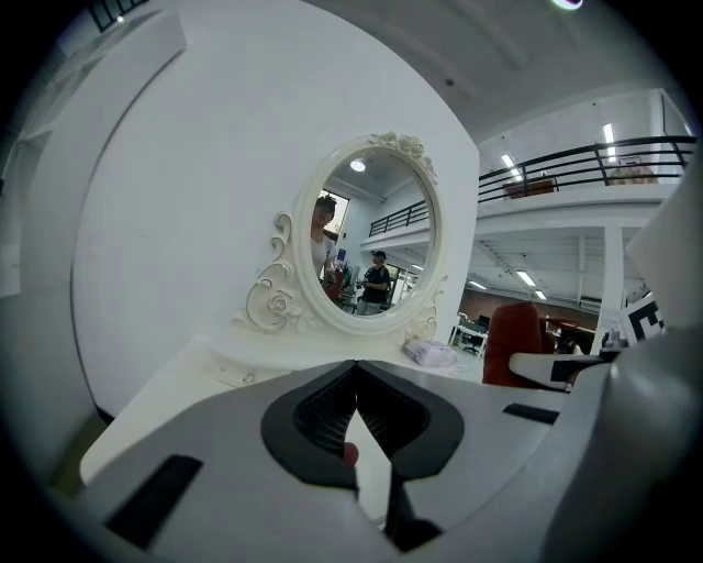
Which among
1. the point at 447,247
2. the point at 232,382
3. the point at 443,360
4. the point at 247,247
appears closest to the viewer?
the point at 232,382

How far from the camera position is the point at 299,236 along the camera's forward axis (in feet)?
1.312

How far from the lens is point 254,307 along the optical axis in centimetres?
38.6

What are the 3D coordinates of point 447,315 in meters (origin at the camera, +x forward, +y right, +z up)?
(0.660, 0.413, -0.158)

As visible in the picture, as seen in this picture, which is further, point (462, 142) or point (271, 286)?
point (462, 142)

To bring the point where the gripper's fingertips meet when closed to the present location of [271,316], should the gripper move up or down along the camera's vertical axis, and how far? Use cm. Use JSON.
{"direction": "down", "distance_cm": 4.4}

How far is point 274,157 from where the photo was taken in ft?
1.183

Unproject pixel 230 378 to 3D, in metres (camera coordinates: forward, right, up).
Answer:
(0.273, -0.262, -0.213)

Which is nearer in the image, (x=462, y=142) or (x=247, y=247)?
(x=247, y=247)

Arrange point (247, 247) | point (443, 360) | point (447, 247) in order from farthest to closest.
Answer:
point (447, 247) → point (443, 360) → point (247, 247)

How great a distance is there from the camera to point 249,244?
0.372m

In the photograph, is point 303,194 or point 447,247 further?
point 447,247

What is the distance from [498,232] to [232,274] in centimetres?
310.5

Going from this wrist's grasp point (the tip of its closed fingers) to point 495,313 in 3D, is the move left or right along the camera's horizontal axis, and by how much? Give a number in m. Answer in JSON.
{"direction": "right", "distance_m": 0.163}

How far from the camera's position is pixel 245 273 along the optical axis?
1.234 ft

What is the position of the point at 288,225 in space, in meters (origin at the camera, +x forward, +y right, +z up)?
(0.392, -0.164, 0.134)

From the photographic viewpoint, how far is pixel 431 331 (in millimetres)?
589

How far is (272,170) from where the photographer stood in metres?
0.366

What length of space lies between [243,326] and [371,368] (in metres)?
0.420

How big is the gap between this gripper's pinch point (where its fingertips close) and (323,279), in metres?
0.356

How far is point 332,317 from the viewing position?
1.496 feet

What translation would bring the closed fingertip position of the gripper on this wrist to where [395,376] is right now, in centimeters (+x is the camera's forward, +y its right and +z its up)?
(-2.8, 1.6, 0.0)

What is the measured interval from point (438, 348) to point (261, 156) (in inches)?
30.82

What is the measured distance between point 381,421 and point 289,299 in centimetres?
38.3

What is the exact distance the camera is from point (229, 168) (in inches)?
12.83

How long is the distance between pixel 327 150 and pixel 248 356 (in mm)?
564

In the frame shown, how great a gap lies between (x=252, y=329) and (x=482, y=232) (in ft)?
10.281
